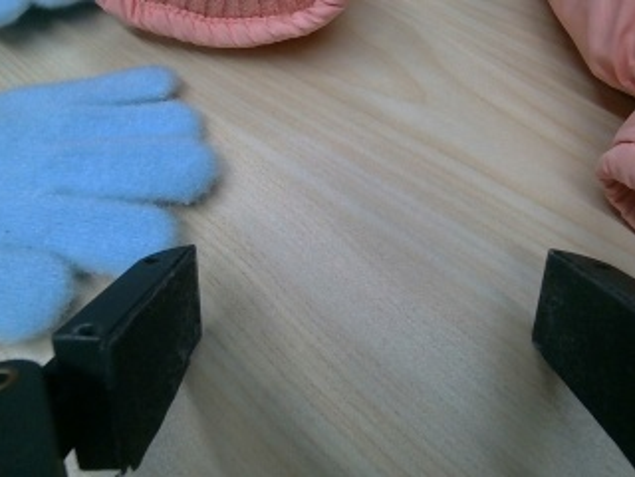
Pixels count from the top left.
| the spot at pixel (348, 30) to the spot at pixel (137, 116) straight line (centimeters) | 8.1 |
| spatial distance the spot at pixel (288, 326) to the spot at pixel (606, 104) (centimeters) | 12.5 |
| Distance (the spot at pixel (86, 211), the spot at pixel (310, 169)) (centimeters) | 6.0 |
